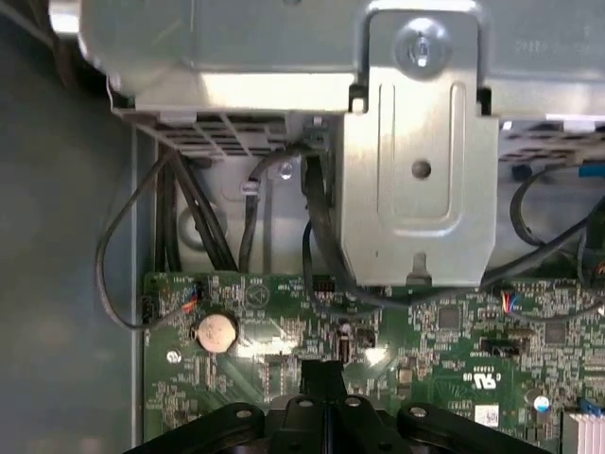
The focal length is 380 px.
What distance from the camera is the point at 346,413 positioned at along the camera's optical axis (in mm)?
104

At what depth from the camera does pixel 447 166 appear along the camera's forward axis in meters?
0.115

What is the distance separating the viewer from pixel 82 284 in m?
0.146

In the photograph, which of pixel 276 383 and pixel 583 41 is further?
pixel 276 383

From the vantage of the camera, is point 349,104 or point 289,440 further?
point 349,104

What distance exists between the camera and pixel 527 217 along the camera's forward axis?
0.211 meters

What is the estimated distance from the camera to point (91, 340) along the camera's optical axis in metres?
0.152

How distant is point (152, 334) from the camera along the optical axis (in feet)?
0.650

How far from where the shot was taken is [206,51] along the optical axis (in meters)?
0.113

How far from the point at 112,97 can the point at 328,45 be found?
69 millimetres

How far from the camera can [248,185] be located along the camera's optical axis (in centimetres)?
20.7

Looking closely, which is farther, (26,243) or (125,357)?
(125,357)

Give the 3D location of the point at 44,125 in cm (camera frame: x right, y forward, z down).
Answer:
(-8.4, 12.2, -3.5)

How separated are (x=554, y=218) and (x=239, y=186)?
0.180 metres

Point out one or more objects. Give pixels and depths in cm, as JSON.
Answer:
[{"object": "metal bracket", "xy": [422, 169], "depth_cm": 11.6}, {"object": "coin battery", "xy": [216, 332], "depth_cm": 19.2}]

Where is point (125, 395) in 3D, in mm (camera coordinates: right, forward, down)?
(-87, 184, 82)

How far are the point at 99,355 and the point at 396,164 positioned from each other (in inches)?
5.64

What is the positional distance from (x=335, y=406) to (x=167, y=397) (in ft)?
0.410
